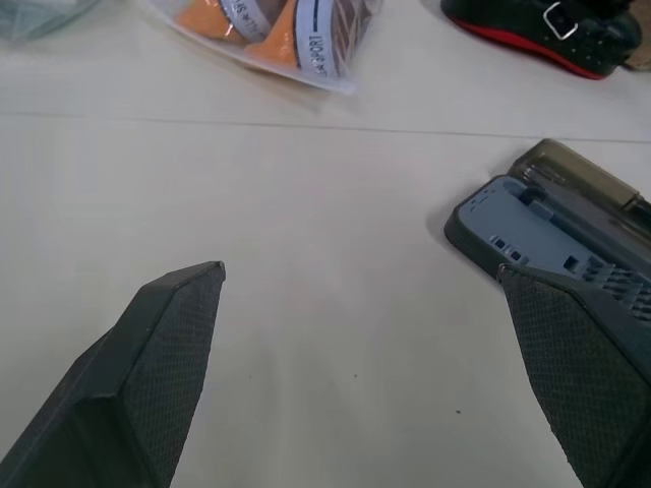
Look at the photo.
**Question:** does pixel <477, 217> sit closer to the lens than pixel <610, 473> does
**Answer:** No

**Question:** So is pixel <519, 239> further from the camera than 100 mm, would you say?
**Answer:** Yes

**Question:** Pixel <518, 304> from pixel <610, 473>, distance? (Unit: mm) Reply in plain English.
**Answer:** Measured point to point, pixel <518, 304> and pixel <610, 473> are 39 mm apart.

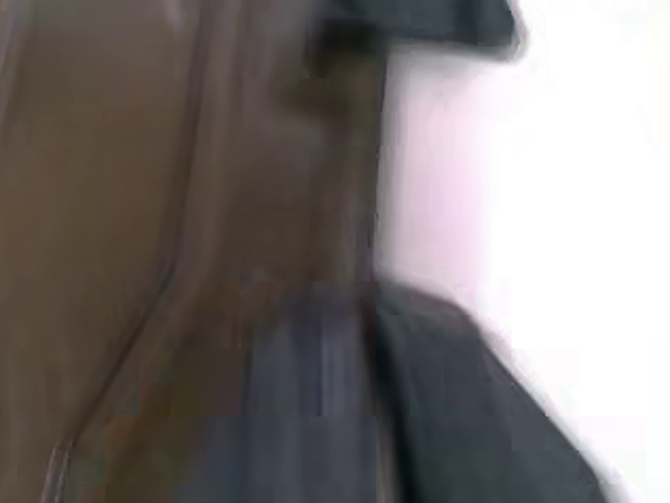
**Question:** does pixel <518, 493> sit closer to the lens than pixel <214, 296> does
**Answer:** Yes

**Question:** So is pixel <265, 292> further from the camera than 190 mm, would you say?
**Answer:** No

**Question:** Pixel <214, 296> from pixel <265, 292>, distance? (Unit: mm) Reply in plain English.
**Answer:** Measured point to point, pixel <214, 296> and pixel <265, 292> are 6 mm apart.

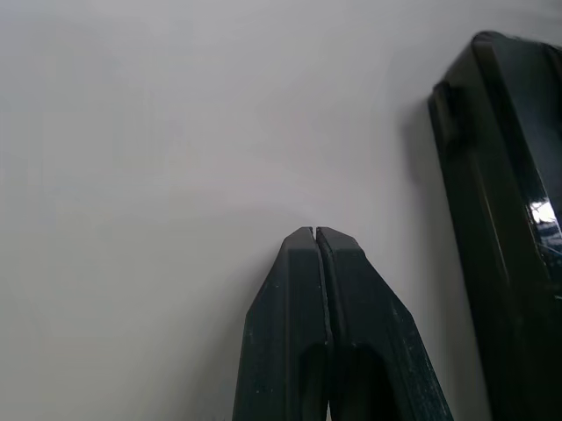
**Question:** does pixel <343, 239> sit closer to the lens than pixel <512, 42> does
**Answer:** Yes

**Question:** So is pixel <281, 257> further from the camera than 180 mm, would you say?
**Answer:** No

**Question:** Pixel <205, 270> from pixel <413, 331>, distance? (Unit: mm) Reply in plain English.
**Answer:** Measured point to point, pixel <205, 270> and pixel <413, 331> are 56 mm apart.

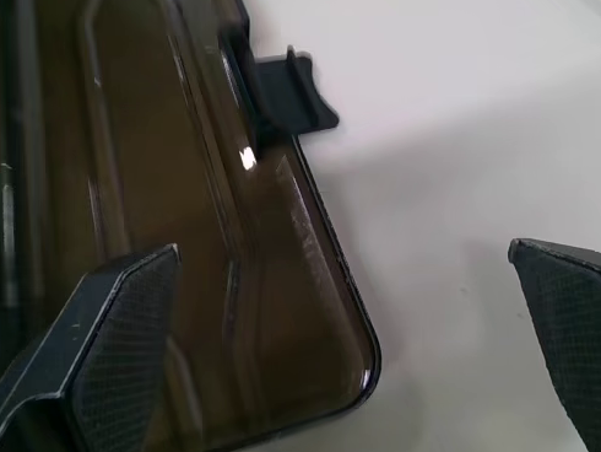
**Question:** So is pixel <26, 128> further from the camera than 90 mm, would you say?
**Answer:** Yes

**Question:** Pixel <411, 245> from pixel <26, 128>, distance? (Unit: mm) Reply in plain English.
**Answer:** Measured point to point, pixel <411, 245> and pixel <26, 128> are 125 mm apart.

